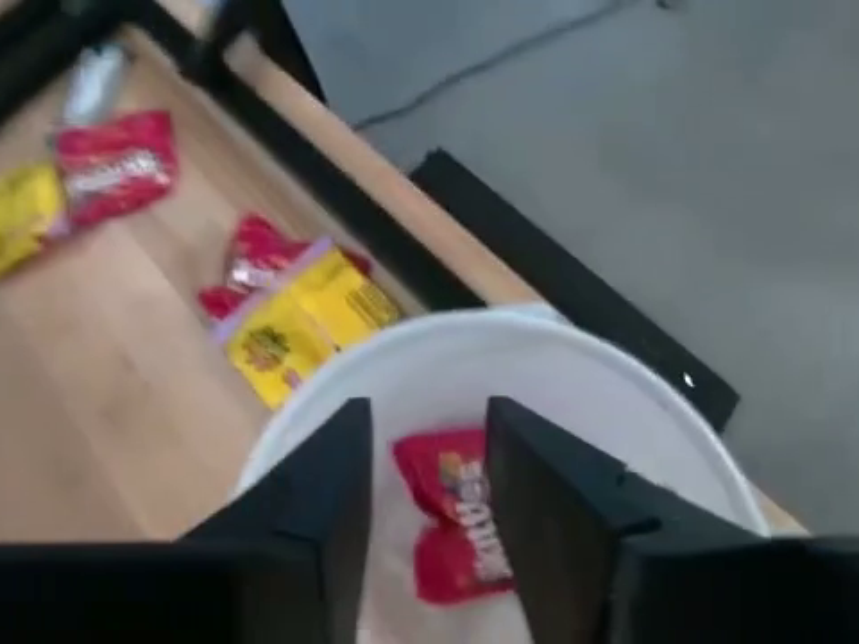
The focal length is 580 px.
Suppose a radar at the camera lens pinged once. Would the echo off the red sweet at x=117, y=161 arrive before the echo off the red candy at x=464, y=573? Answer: no
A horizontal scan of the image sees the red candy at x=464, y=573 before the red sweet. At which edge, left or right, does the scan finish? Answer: left
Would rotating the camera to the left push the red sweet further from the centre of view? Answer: no
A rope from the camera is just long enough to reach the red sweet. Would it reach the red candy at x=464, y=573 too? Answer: yes
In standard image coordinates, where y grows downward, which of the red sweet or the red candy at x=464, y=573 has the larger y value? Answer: the red candy
